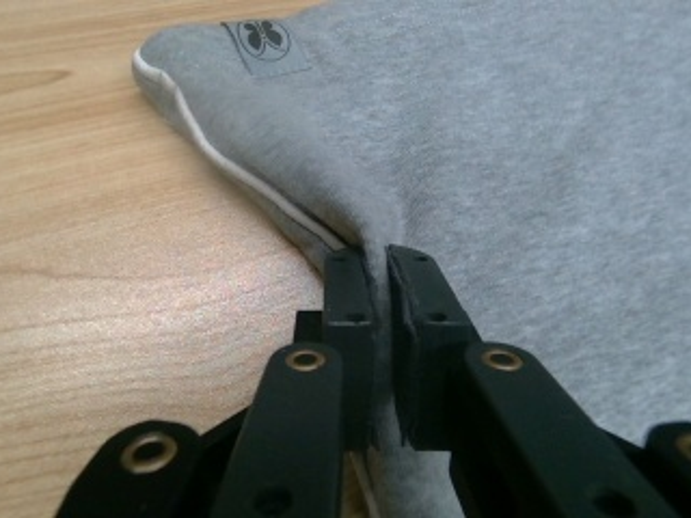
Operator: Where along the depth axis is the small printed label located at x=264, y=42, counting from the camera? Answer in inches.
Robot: 4.9 inches
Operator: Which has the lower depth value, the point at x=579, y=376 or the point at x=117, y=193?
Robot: the point at x=579, y=376
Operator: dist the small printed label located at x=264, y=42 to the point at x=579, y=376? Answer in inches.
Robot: 4.4 inches
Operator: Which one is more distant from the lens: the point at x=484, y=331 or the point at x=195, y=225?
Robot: the point at x=195, y=225
